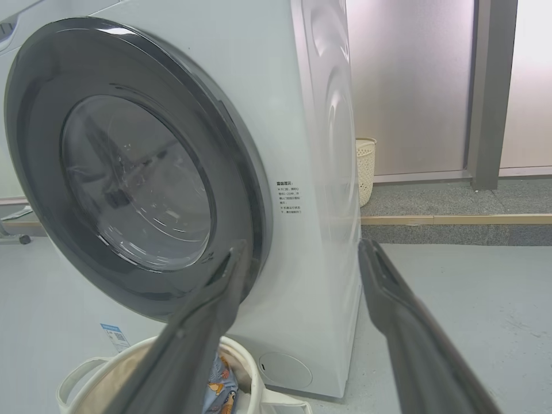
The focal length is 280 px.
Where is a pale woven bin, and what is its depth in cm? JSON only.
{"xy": [364, 142], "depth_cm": 103.7}
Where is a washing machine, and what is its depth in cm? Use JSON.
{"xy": [170, 101], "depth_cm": 34.8}
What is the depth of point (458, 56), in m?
1.065
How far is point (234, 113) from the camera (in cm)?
35.3
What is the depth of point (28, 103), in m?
0.423
